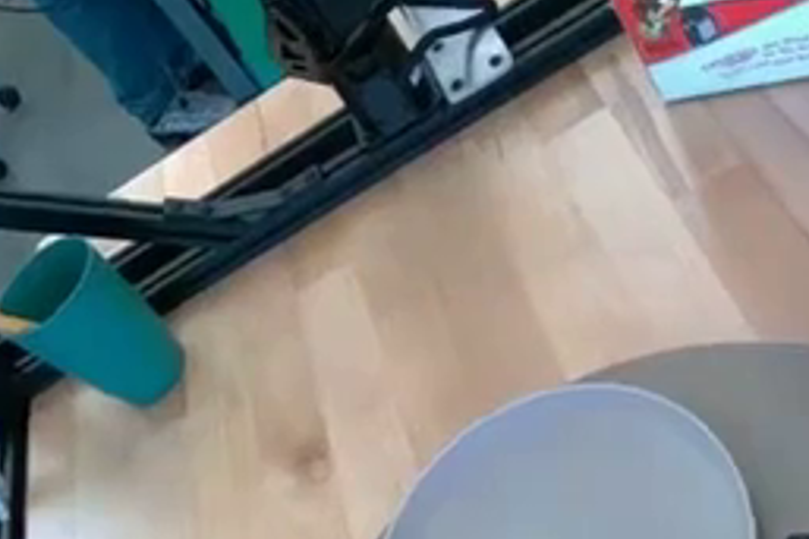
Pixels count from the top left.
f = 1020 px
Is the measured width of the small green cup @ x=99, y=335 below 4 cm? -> Nope.
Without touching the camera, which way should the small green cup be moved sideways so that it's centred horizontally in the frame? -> right
